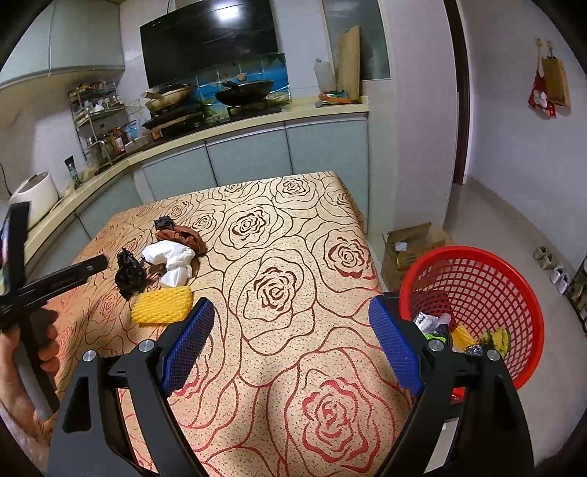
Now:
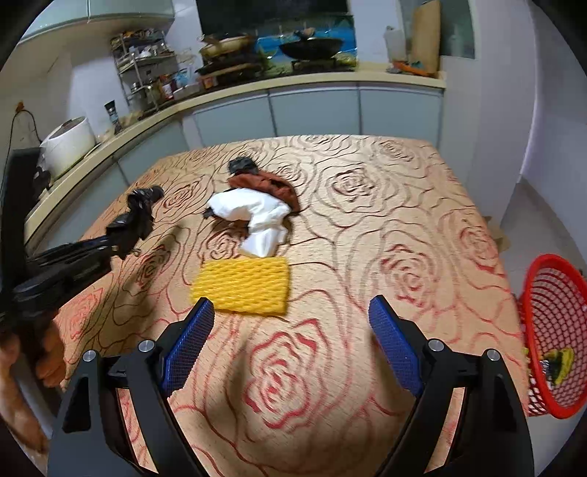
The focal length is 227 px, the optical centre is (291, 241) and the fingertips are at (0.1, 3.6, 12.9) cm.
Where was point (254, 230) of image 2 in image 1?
[169, 270]
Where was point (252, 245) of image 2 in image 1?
[168, 279]
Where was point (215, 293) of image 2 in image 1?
[145, 312]
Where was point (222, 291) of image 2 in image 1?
[149, 310]
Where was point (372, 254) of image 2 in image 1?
[250, 277]
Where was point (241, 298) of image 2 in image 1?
[159, 313]
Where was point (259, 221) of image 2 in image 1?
[171, 263]
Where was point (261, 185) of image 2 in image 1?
[175, 237]
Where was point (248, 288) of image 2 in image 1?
[164, 307]
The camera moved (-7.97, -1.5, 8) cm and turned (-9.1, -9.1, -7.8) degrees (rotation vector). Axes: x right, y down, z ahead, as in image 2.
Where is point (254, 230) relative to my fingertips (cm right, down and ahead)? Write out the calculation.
Match in image 1: (169, 270)
Lens distortion: too large to triangulate
Depth: about 19.3 cm
Right of the camera = (x - centre x) * depth / focal length = (254 - 291) * 19.3 / 227 = -3.1 cm
Down from the camera = (y - centre y) * depth / focal length = (230 - 241) * 19.3 / 227 = -0.9 cm
Offset = (right, down, depth) - fingertips = (-3.1, -0.9, 19.3) - (0.1, 3.6, 12.9) = (-3.2, -4.5, 6.4) cm
Is that point where the fingertips would close? no
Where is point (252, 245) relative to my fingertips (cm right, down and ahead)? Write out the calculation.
Match in image 1: (168, 279)
Lens distortion: too large to triangulate
Depth: about 18.4 cm
Right of the camera = (x - centre x) * depth / focal length = (252 - 291) * 18.4 / 227 = -3.2 cm
Down from the camera = (y - centre y) * depth / focal length = (245 - 241) * 18.4 / 227 = 0.3 cm
Offset = (right, down, depth) - fingertips = (-3.2, 0.3, 18.4) - (0.1, 3.6, 12.9) = (-3.3, -3.3, 5.5) cm
Is that point where the fingertips would close? no
